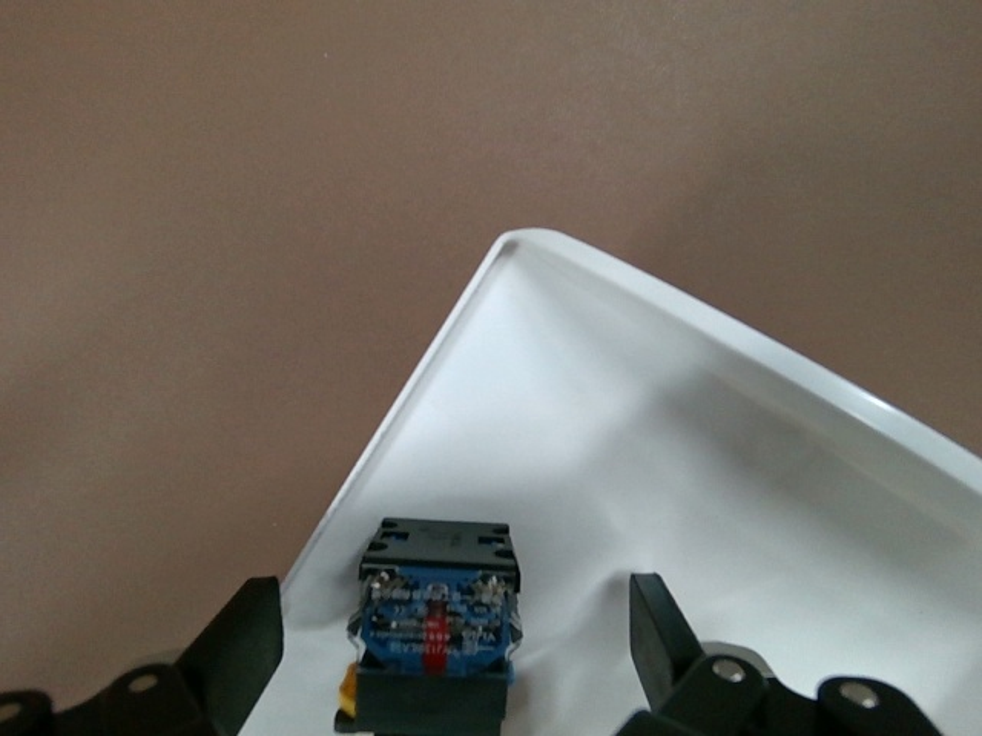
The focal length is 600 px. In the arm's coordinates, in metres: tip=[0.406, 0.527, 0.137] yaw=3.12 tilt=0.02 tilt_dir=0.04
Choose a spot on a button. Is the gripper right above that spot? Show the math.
Button: at (439, 638)
Spot straight below the gripper: (455, 586)
Offset right in the image ≈ 0.000 m
Offset up in the image ≈ 0.007 m (measured parallel to the ground, though from here the point appears below the landing spot)
Image right, in the arm's axes = (cos(yaw), sin(yaw)) = (cos(3.12), sin(3.12)) = (-1.000, 0.022)
Image up, in the arm's axes = (-sin(yaw), cos(yaw)) = (-0.022, -1.000)
Move = offset right × image right + offset up × image up = 0.000 × (-1.000, 0.022) + 0.007 × (-0.022, -1.000) = (0.000, -0.007) m
Target = tip + move = (0.406, 0.527) + (0.000, -0.007) = (0.406, 0.520) m
Length of the move = √(0.000² + (-0.007)²) = 0.007 m
Lined up (within 0.02 m)? 0.007 < 0.02, so yes
